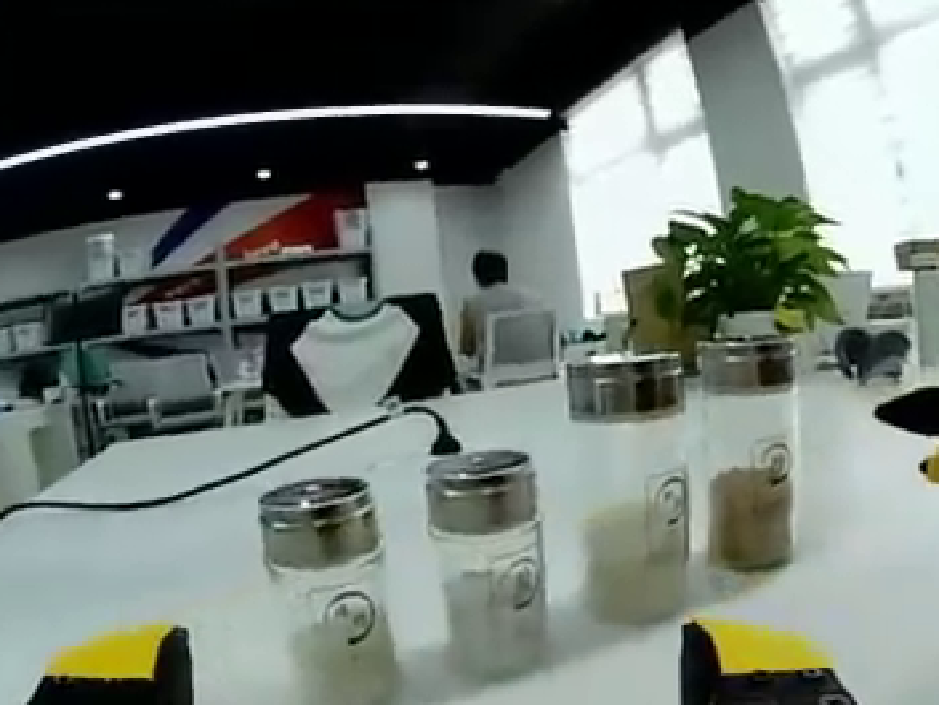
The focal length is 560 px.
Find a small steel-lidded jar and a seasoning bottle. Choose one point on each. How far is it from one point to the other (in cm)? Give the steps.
Small steel-lidded jar: pixel (485, 522), depth ≈ 20.1 cm
Seasoning bottle: pixel (320, 525), depth ≈ 18.3 cm
Offset in the image plane ≈ 5.7 cm
Depth offset = 20.1 - 18.3 = 1.8 cm
Total distance = √(offset in the image plane² + depth offset²) = √(5.7² + 1.8²) = 6.0 cm
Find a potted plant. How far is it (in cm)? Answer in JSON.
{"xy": [746, 272], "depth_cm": 89.0}
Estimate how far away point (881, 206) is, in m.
1.807
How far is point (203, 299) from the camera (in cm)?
482.3
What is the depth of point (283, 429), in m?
1.024
